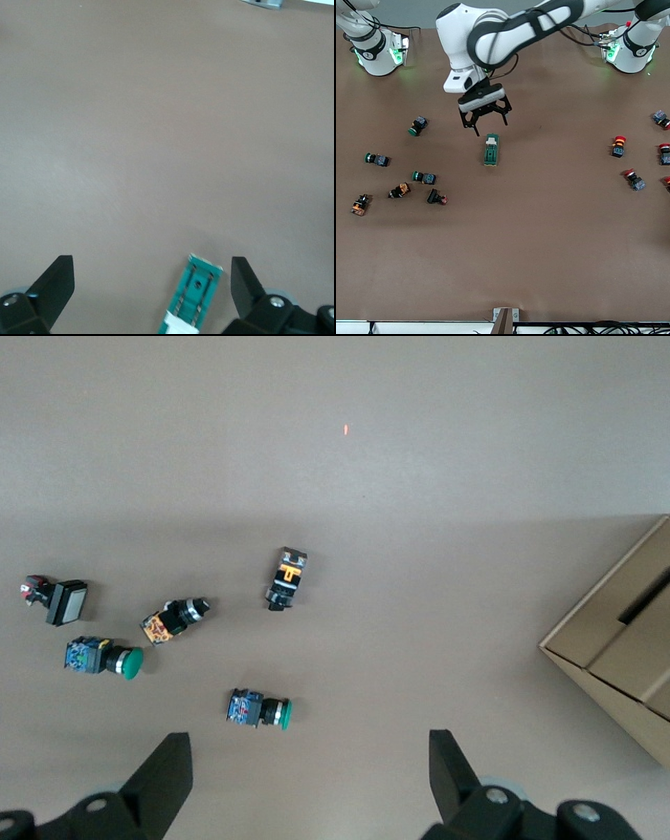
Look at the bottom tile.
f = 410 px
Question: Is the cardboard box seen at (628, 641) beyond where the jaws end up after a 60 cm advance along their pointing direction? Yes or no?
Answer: No.

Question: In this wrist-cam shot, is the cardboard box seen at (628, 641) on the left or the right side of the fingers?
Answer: right

